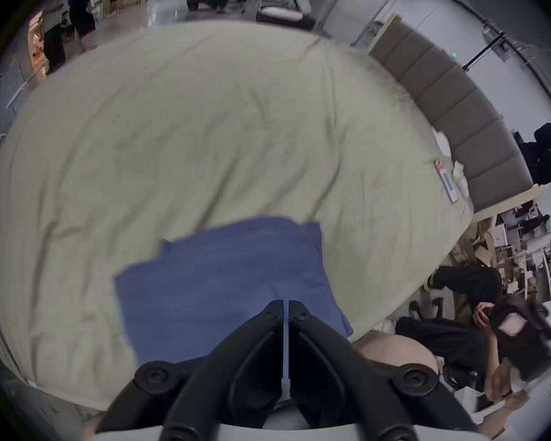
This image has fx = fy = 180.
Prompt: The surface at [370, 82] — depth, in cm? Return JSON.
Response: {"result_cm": 49.5}

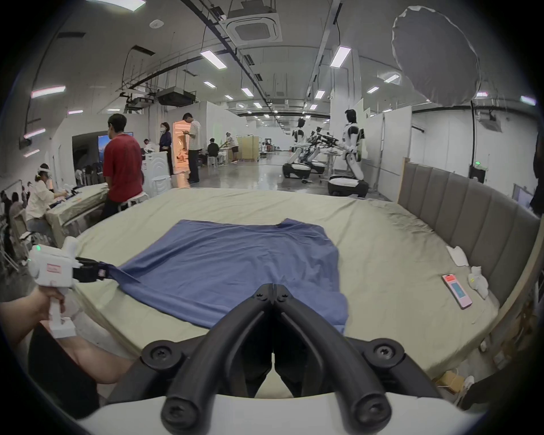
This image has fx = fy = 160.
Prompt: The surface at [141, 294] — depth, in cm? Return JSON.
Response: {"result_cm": 29.0}

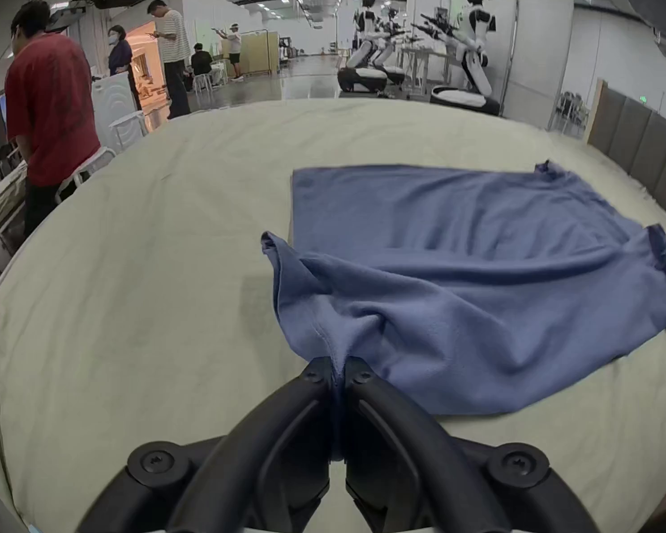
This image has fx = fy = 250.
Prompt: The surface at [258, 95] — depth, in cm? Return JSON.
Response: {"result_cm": 349.2}

